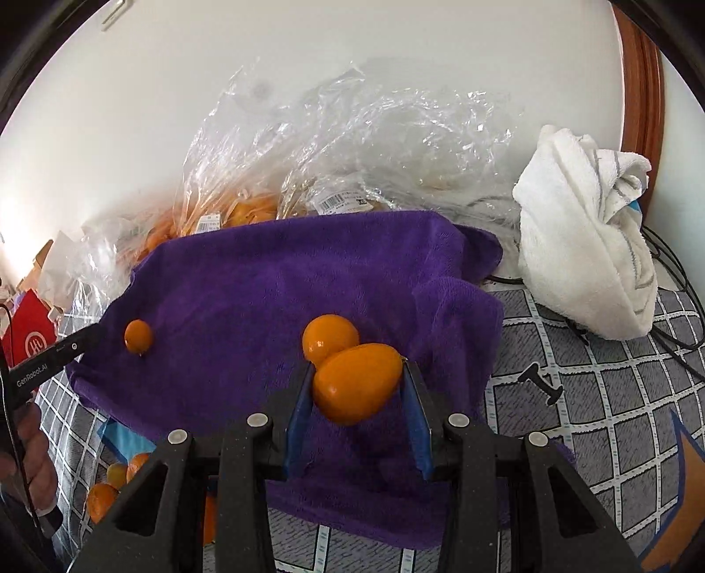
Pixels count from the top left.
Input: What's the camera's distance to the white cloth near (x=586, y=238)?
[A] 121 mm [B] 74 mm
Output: A
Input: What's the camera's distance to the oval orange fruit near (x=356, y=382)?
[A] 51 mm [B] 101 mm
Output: B
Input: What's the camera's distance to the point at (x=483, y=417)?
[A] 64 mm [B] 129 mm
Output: B
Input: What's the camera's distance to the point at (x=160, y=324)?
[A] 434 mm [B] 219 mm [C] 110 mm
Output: B
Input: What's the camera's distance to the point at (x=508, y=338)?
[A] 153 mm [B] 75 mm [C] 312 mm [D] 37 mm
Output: A
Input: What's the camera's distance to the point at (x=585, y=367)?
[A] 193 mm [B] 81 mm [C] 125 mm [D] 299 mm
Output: C
